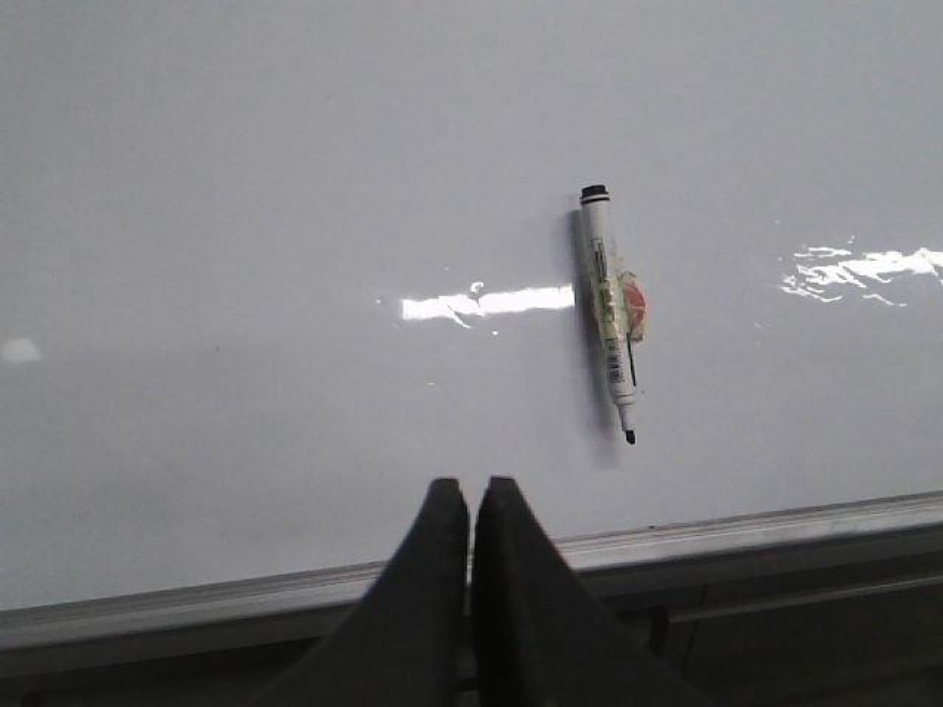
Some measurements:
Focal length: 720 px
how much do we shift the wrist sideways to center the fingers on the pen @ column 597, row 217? Right: 69 millimetres
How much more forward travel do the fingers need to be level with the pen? 273 millimetres
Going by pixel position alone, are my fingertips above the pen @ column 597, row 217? No
